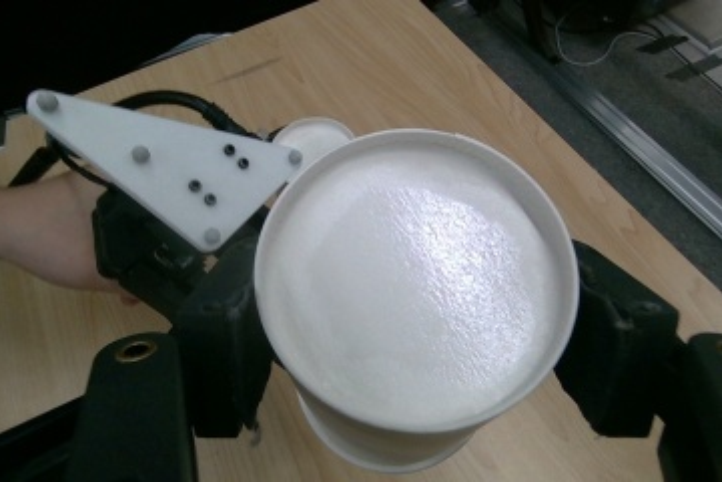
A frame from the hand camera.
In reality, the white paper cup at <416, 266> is 55 mm wide.
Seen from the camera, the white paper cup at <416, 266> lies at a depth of 80 mm.
